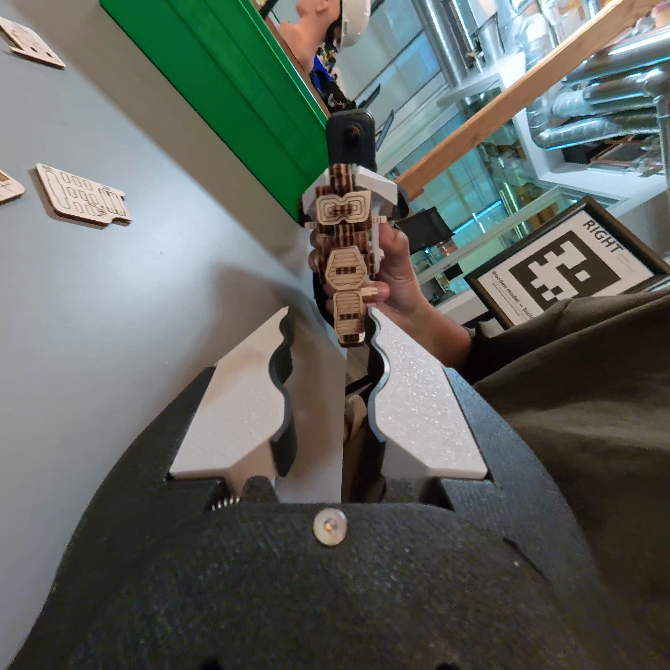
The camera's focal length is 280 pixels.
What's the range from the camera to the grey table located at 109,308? 0.127m, roughly.
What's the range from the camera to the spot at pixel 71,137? 0.157m, roughly.
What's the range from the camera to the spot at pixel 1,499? 0.077m, roughly.
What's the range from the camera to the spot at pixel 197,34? 0.267m, roughly.
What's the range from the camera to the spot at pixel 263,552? 0.047m, roughly.
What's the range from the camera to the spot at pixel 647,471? 0.173m, roughly.
